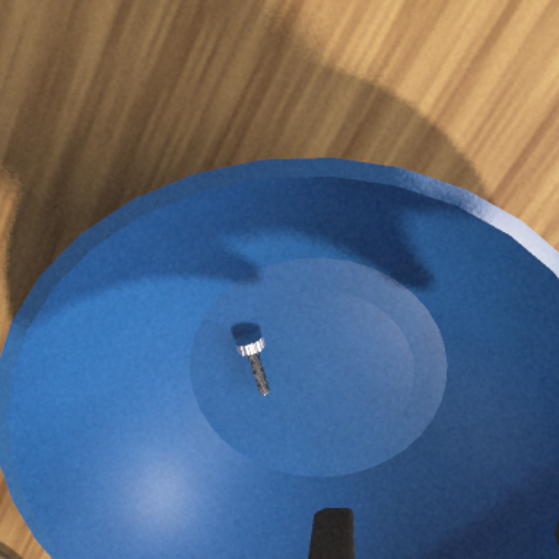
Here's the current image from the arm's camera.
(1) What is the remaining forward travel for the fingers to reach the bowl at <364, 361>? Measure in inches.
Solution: Around 2.2 in to go.
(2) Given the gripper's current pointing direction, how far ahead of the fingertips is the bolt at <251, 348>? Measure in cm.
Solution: About 4.9 cm.
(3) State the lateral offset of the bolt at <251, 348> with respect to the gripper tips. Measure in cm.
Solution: Maybe 4.1 cm left.
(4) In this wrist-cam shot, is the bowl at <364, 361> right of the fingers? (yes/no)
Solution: No
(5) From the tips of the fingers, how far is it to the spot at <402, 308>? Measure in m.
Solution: 0.058 m in a straight line.
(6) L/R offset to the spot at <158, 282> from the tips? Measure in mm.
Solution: 60 mm left.
